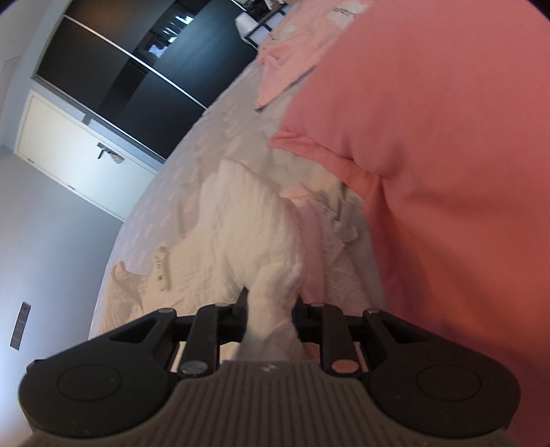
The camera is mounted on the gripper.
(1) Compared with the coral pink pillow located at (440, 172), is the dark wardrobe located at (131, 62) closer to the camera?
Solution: no
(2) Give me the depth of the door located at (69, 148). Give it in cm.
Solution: Roughly 202.9 cm from the viewpoint.
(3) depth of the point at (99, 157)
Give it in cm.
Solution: 218.1 cm or so.
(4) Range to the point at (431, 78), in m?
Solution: The depth is 0.101 m.
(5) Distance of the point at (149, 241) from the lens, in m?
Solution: 0.814 m or so.
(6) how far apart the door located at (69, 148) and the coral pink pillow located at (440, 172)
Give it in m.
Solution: Somewhere around 3.078 m.
